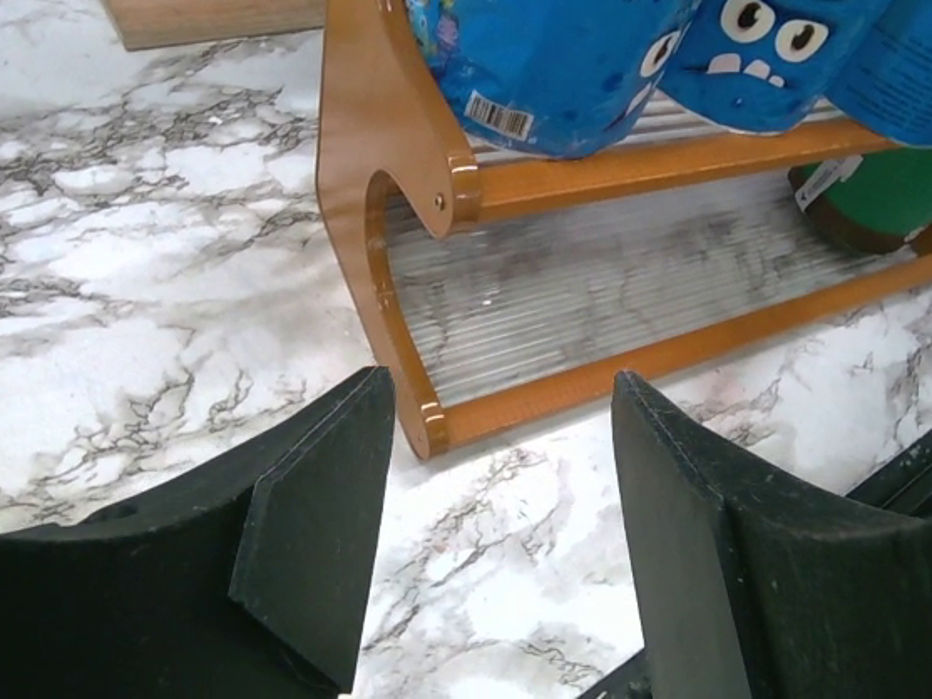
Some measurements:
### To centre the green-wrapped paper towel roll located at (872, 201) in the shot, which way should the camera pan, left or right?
right

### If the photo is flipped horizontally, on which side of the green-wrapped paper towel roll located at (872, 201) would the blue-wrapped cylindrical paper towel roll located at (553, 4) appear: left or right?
right

